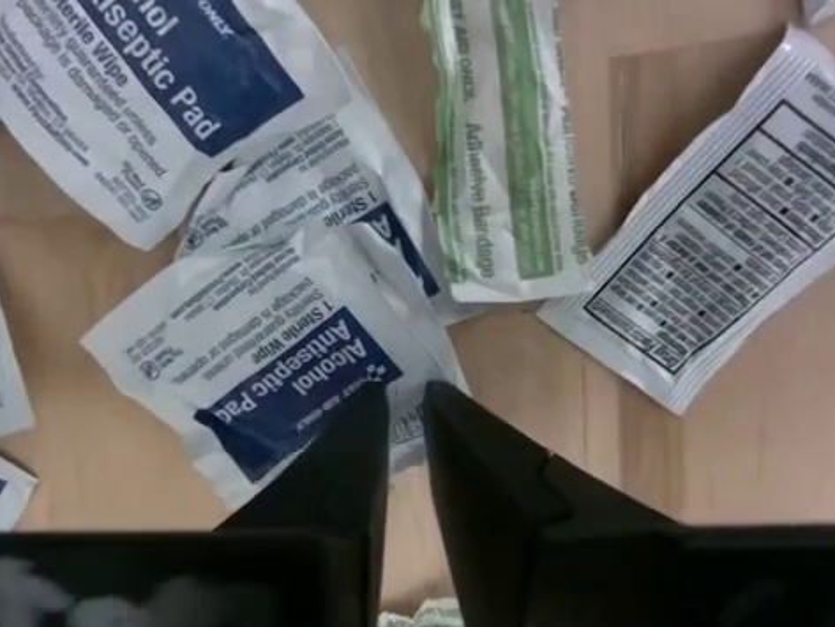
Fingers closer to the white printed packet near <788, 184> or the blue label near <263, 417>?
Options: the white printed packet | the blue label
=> the blue label
